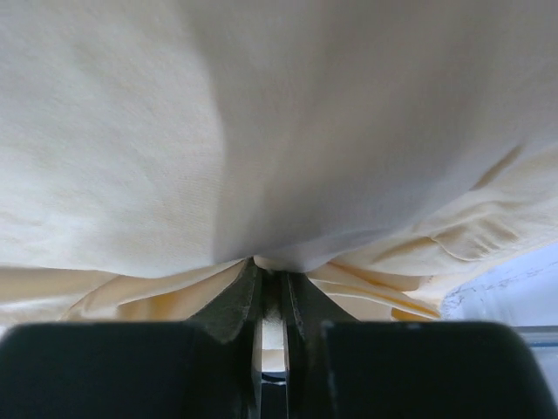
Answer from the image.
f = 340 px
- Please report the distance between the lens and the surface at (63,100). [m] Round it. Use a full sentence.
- From the lens, the surface at (63,100) is about 0.10 m away.
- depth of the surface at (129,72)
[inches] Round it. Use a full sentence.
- Relative to the camera, the surface at (129,72) sits at a depth of 4 in.
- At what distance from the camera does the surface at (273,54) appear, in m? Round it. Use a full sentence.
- The distance between the lens and the surface at (273,54) is 0.09 m.
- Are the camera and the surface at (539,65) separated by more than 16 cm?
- no
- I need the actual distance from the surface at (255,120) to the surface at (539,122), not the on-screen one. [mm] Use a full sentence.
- In the real scene, the surface at (255,120) and the surface at (539,122) are separated by 90 mm, point to point.
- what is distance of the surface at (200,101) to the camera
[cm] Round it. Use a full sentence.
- Measured from the camera, the surface at (200,101) is 10 cm away.
